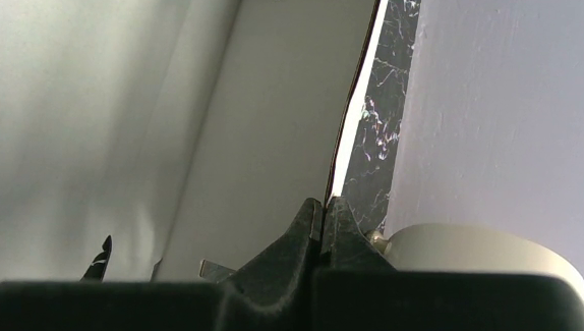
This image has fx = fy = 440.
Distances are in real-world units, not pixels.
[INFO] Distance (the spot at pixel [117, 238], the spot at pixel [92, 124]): 4.7 centimeters
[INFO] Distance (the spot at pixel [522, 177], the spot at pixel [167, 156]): 47.5 centimeters
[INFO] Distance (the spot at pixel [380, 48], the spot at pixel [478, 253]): 22.4 centimeters
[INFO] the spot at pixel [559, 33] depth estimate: 48.8 centimeters
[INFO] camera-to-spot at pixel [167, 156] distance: 19.3 centimeters
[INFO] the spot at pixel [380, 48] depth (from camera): 42.5 centimeters
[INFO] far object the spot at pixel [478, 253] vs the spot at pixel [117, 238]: The spot at pixel [478, 253]
